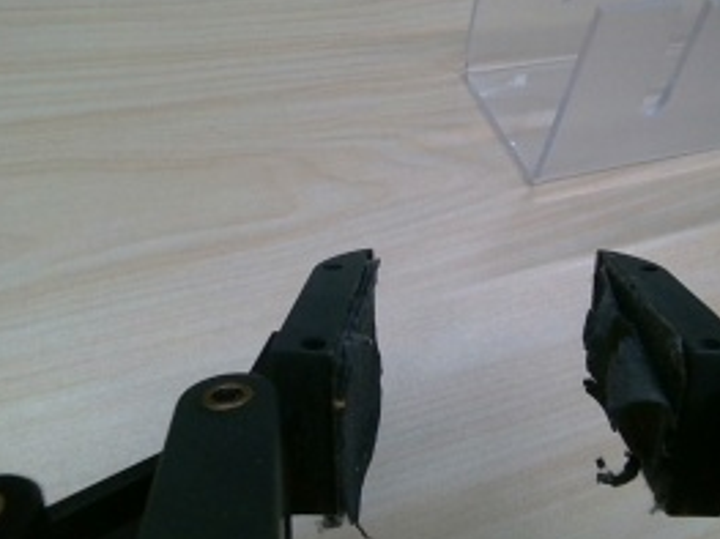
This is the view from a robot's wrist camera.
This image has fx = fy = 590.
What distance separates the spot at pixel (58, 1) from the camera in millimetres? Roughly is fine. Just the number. 255
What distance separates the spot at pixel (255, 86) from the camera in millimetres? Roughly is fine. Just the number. 230
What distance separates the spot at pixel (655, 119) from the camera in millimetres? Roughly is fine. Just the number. 190
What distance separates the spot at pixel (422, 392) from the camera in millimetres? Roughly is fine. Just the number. 158
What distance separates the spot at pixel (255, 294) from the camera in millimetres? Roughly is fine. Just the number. 175
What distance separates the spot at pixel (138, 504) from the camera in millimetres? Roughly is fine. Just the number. 70
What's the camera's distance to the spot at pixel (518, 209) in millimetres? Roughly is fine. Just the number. 198
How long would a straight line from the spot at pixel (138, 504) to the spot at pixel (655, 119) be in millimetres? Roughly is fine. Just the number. 189
